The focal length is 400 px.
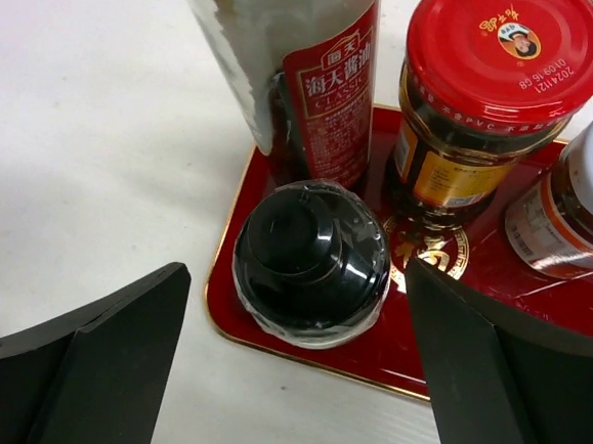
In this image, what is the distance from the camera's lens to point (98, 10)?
0.343 metres

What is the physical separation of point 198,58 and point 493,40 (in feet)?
0.797

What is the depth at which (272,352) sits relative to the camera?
0.773 ft

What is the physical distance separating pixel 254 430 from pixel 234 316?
6.5 cm

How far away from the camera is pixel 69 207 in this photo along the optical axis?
28.9 cm

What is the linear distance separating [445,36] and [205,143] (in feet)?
0.645

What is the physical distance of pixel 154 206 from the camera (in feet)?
0.921

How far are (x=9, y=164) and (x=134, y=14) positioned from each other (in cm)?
15.6

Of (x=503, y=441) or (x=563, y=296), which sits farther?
(x=563, y=296)

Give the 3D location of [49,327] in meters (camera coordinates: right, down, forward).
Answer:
(-0.054, 0.023, 0.088)

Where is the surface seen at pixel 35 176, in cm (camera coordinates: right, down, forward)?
(-19.3, -3.4, 30.1)

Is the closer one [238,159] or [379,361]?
[379,361]

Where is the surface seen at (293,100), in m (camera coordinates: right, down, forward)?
(-0.001, -0.042, 0.139)

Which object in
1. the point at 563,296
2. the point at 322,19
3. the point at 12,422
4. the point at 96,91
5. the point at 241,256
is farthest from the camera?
the point at 96,91

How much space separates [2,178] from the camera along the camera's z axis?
0.305 m

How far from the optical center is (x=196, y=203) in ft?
0.909

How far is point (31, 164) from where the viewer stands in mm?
305

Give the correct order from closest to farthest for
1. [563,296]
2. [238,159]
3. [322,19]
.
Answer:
[322,19], [563,296], [238,159]

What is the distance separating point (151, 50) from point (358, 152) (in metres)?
0.217

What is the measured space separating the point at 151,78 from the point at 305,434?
0.899ft

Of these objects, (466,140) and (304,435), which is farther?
(304,435)

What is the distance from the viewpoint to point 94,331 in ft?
0.286

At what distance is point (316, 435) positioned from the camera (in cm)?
22.6
